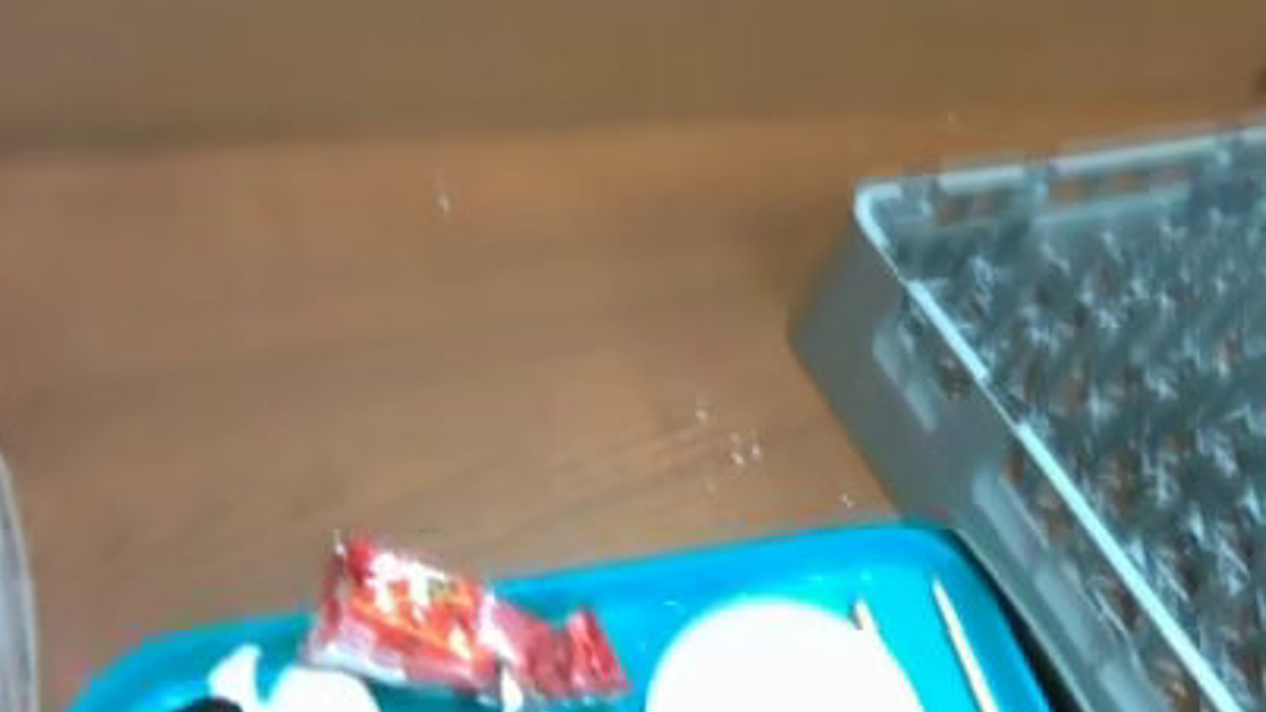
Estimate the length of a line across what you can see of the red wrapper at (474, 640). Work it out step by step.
Real size ≈ 12.8 cm
Opposite edges: (323, 595), (628, 686)
Size in the image = sqrt((628 - 323)^2 + (686 - 595)^2) = 318 px
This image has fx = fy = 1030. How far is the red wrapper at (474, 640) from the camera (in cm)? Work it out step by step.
Depth = focal length * real size / size in the image = 1030 * 12.8 / 318 = 41.5 cm
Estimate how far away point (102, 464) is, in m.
0.459
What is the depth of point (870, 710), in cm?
43.8
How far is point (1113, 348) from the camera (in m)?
0.659
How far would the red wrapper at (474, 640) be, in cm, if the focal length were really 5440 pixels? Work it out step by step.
Depth = focal length * real size / size in the image = 5440 * 12.8 / 318 = 219.0 cm
